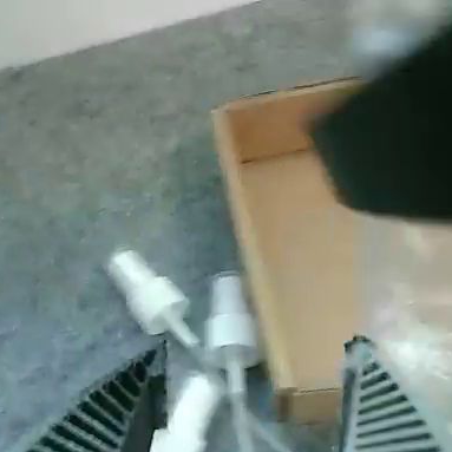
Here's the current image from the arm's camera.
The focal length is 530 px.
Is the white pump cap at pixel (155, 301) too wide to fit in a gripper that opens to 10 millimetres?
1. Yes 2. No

1

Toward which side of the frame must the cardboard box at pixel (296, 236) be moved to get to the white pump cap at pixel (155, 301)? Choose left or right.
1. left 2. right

1

